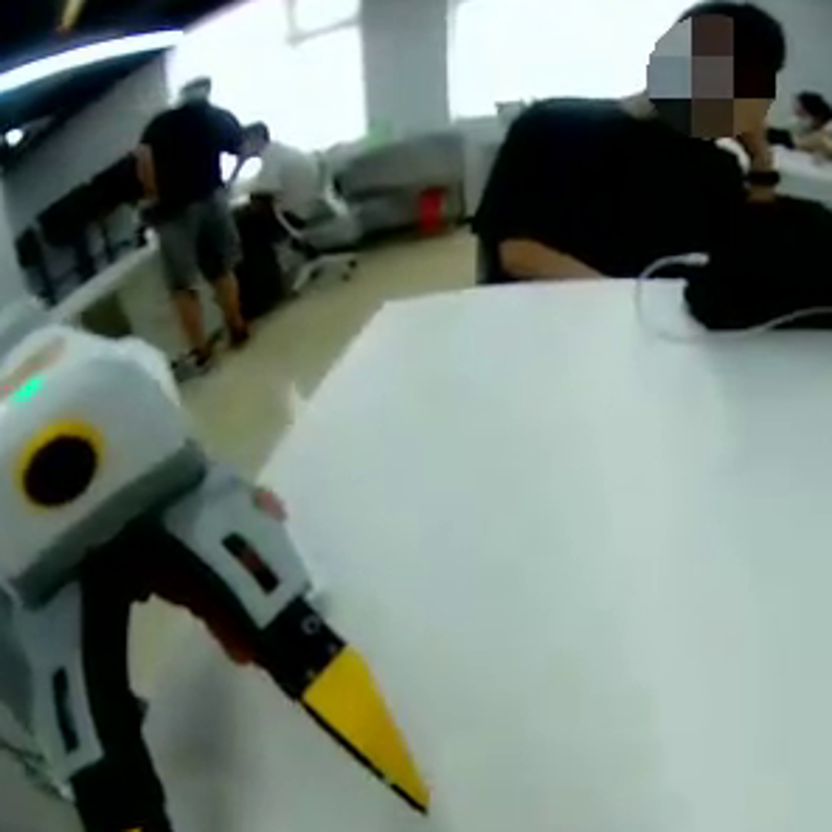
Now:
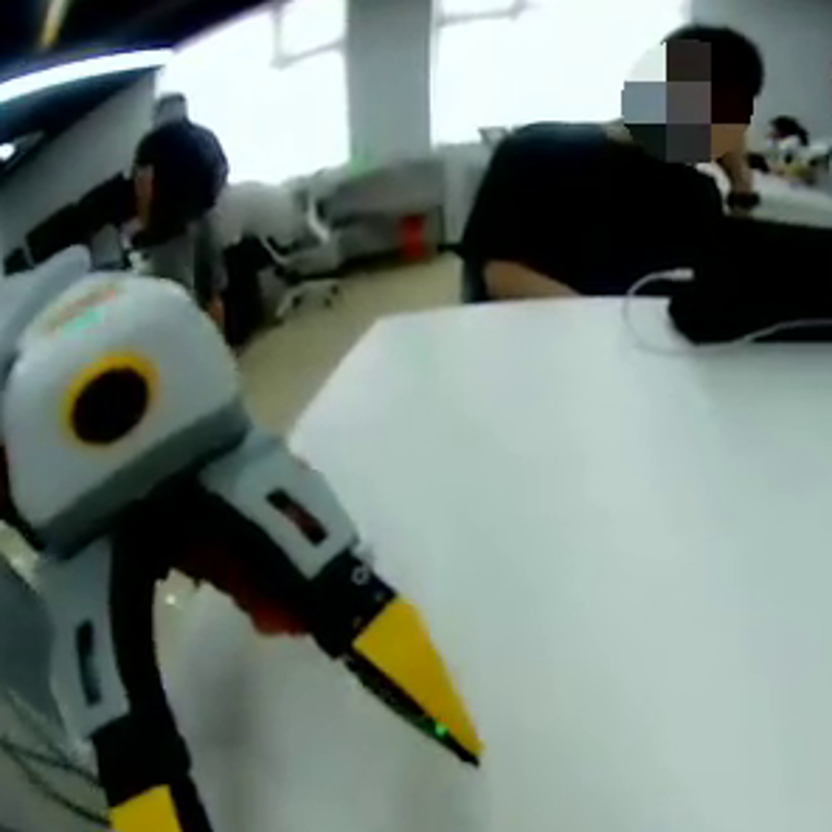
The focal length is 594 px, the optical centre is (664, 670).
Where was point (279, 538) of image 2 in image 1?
[234, 584]
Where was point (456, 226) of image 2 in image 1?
[473, 201]
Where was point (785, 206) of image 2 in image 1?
[806, 183]
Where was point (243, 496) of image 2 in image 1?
[200, 539]
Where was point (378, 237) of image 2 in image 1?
[397, 210]
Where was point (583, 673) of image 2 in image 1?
[570, 698]
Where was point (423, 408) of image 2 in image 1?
[421, 398]
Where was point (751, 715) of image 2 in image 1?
[748, 749]
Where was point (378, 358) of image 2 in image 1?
[379, 343]
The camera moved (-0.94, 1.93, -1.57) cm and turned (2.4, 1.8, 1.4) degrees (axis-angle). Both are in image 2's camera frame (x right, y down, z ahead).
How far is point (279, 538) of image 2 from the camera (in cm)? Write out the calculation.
Same point in image 1: (234, 584)
Lens distortion: too large to triangulate
Depth by eye ~ 13.5 cm
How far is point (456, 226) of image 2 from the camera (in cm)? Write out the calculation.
Same point in image 1: (473, 201)
Lens distortion: too large to triangulate
Depth by eye ~ 310.6 cm
